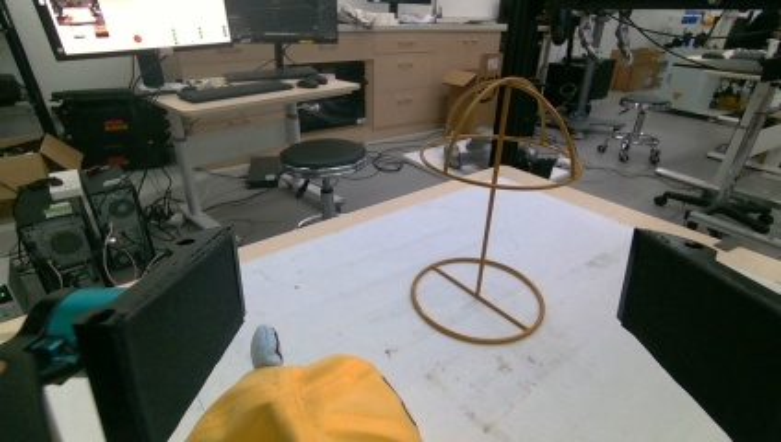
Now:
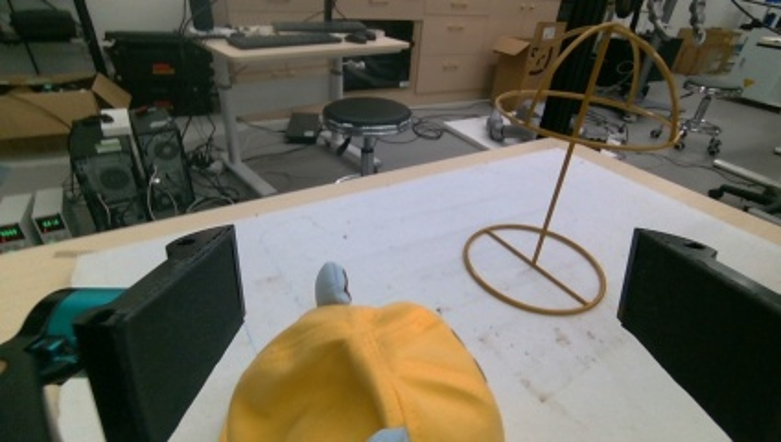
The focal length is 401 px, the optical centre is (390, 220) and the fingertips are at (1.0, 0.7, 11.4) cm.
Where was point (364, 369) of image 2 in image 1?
[288, 429]
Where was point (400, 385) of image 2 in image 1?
[323, 439]
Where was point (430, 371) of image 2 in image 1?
[354, 421]
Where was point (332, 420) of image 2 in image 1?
out of view
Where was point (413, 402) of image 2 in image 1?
out of view
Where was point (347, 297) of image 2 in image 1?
[278, 358]
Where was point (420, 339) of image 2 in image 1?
[351, 390]
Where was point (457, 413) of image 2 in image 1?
out of view
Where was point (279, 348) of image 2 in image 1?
[213, 417]
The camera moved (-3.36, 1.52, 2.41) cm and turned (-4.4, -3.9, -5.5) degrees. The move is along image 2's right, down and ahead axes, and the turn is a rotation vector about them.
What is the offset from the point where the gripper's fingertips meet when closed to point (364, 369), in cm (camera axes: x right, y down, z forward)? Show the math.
Same point in image 1: (288, 429)
Lens distortion: small
Corrected for the turn = (288, 429) rotated by (4.4, 3.9, 5.5) degrees = (303, 380)
Parallax in x = 303 - 364 = -61 px
Pixels from centre = 303 - 390 = -87 px
Depth = (focal length × move right - pixels from centre × move ahead) / parallax = (401 × (-3.36) - (-87) × 2.41) / (-61) = (-1347.36 - (-209.67)) / (-61) = -1137.69 / (-61) = 18.7 cm
Right of the camera = (x - centre x) × depth / focal length = (364 - 390) × 18.7 / 401 = -1.2 cm
Down from the camera = (y - centre y) × depth / focal length = (369 - 220) × 18.7 / 401 = 6.9 cm
Offset = (right, down, depth) - fingertips = (-1.2, 6.9, 18.7) - (1.0, 0.7, 11.4) = (-2.2, 6.2, 7.3) cm
If I closed now, would that point be between the fingertips? no
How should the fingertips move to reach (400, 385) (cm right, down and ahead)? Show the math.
Same point in image 1: (323, 439)
Lens distortion: small
Corrected for the turn = (323, 439) rotated by (4.4, 3.9, 5.5) degrees = (334, 393)
Parallax in x = 334 - 400 = -66 px
Pixels from centre = 334 - 390 = -56 px
Depth = (focal length × move right - pixels from centre × move ahead) / parallax = (401 × (-3.36) - (-56) × 2.41) / (-66) = (-1347.36 - (-134.96)) / (-66) = -1212.4 / (-66) = 18.4 cm
Right of the camera = (x - centre x) × depth / focal length = (400 - 390) × 18.4 / 401 = 0.5 cm
Down from the camera = (y - centre y) × depth / focal length = (385 - 220) × 18.4 / 401 = 7.6 cm
Offset = (right, down, depth) - fingertips = (0.5, 7.6, 18.4) - (1.0, 0.7, 11.4) = (-0.5, 6.9, 7.0) cm
If I closed now, would that point be between the fingertips? no
